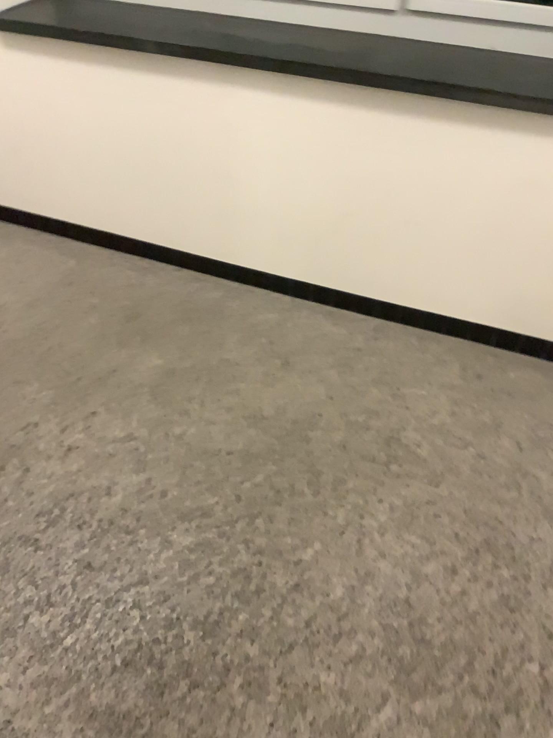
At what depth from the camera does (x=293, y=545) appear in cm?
188

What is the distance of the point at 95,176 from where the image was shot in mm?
2768

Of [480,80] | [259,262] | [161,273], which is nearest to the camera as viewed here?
[480,80]

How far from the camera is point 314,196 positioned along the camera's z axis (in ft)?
7.89

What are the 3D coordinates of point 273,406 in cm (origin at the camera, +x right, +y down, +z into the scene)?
(-1, 17, 232)

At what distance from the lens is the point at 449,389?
239 centimetres

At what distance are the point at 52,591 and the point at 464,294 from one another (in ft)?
5.89

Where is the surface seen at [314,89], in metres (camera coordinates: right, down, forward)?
(0.13, -0.93, 2.10)

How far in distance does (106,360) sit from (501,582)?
165cm

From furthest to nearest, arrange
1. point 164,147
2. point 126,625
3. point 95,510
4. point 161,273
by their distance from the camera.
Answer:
1. point 161,273
2. point 164,147
3. point 95,510
4. point 126,625

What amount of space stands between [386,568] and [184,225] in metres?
1.70

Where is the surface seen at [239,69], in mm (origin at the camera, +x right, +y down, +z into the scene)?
(-129, -1037, 2182)

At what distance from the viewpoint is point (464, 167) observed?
6.95ft

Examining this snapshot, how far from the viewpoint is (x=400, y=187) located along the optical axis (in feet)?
7.38

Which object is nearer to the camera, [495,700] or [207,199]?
[495,700]

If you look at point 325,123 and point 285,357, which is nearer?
point 325,123

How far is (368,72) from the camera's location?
2.14 m

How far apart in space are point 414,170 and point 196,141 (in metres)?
0.88

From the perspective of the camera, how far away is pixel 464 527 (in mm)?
1937

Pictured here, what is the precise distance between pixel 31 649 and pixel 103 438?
2.43 ft

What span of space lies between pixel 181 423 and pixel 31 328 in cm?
89

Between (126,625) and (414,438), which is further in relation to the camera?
(414,438)

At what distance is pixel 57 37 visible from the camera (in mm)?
2490
